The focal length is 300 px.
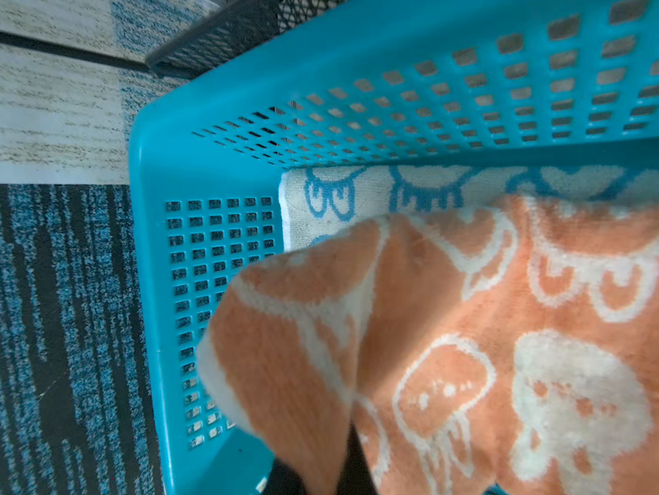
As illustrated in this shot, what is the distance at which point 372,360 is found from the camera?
0.303ft

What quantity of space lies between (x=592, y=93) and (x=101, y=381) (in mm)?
286

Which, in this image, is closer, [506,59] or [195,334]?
[506,59]

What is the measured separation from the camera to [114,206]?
0.655 ft

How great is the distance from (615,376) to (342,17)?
0.148m

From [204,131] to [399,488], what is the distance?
16.9 centimetres

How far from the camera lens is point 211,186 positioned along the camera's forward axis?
0.671ft

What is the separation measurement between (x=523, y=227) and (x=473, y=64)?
59 mm

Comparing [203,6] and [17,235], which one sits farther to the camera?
[203,6]

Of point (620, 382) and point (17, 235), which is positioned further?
point (17, 235)

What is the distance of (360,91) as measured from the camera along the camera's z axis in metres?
0.104

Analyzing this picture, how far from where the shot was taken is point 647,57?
7.6cm

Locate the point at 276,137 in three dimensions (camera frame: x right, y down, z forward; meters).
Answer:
(-0.028, -0.053, 0.154)

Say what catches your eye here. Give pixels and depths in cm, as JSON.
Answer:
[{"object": "pale towel", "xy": [421, 187], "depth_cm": 16.0}, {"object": "orange towel", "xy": [561, 350], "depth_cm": 11.9}]

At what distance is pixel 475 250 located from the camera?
4.10 inches

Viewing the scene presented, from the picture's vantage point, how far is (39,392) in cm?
17.6

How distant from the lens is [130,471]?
21.8 cm

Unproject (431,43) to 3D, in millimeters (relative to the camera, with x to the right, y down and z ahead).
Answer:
(27, -51, 79)
